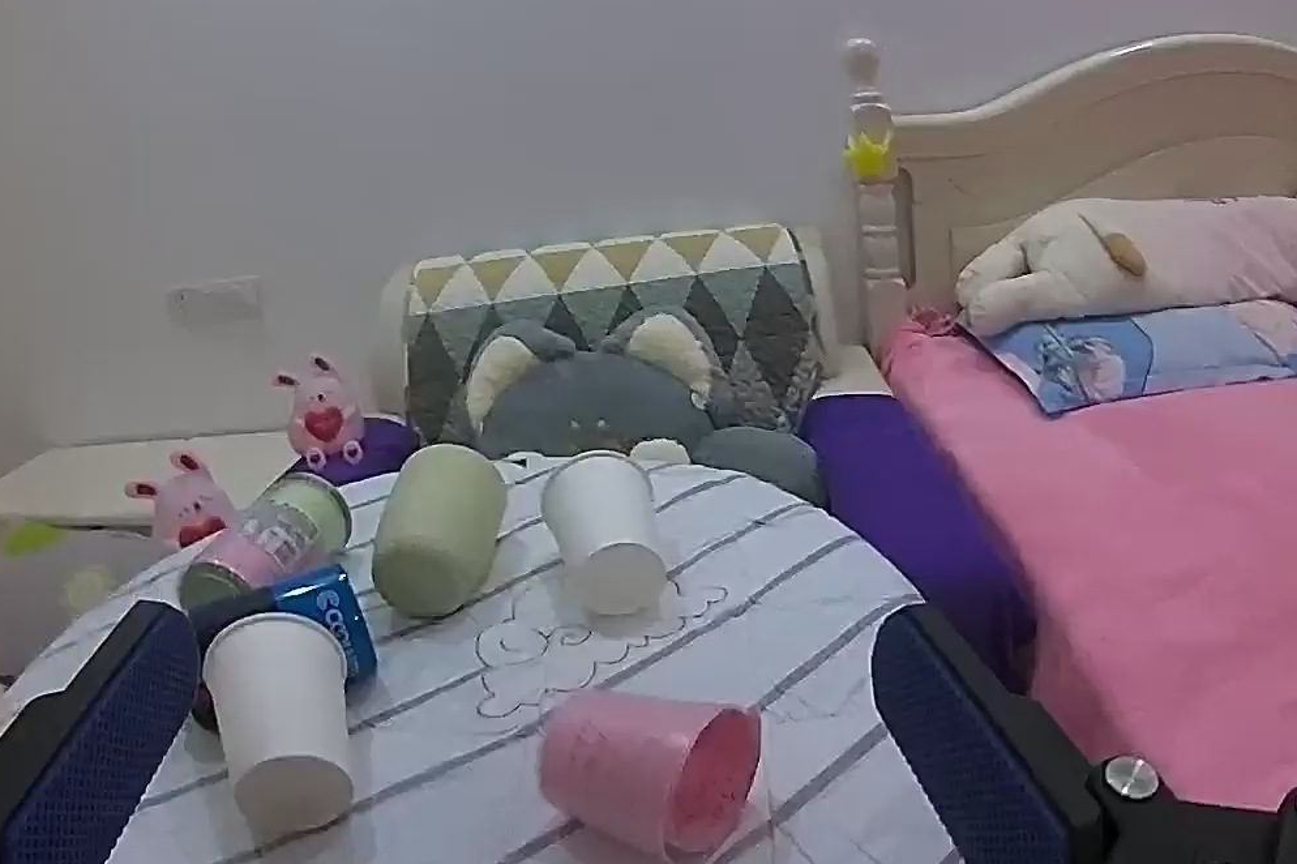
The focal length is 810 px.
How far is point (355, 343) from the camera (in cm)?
155.7
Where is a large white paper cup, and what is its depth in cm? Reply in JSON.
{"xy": [600, 503], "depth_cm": 46.5}
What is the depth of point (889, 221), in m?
1.25
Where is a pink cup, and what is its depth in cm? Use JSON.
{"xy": [659, 774], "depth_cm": 25.4}
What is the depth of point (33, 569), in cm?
119.3
